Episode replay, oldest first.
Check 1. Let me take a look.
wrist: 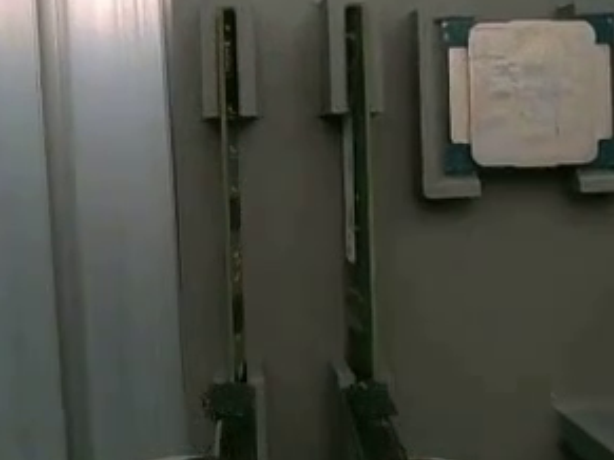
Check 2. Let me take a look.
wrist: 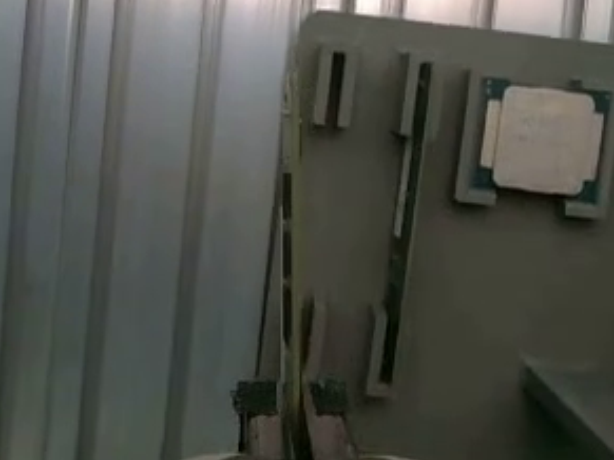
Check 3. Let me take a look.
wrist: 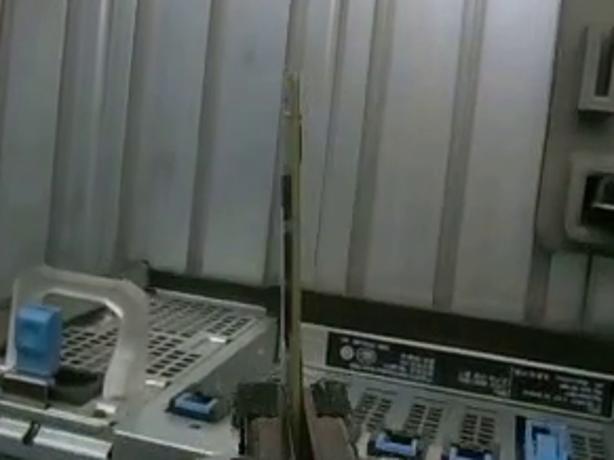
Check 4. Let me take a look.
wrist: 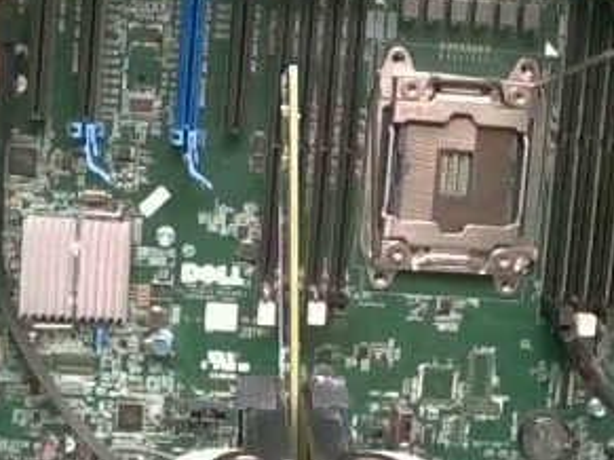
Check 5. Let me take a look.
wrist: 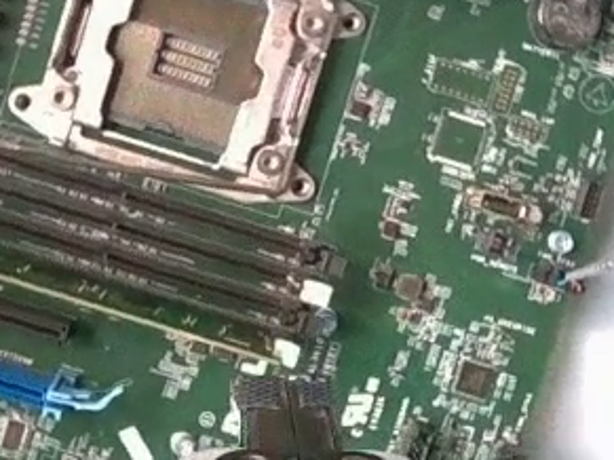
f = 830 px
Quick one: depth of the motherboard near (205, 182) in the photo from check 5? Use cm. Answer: 26.6
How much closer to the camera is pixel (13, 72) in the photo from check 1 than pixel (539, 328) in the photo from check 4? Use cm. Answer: 12.6
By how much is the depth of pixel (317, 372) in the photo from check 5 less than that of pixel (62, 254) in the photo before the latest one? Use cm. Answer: 5.9
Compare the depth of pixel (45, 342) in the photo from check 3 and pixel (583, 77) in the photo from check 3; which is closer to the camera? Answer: pixel (45, 342) in the photo from check 3
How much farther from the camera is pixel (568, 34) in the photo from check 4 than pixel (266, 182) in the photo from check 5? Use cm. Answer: 9.1
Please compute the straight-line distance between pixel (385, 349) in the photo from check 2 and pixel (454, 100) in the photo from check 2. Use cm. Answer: 11.1
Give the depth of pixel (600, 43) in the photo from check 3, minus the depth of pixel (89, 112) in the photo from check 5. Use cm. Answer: 7.8
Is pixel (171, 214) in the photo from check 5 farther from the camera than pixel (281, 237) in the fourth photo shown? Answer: nope
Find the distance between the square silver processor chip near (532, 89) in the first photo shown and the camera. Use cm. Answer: 24.7
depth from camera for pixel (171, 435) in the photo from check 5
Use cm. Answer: 28.0
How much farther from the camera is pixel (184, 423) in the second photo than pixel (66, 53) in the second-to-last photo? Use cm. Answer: 5.1
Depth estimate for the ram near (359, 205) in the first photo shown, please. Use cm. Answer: 24.1
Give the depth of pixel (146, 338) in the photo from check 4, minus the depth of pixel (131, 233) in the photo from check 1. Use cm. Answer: 9.5
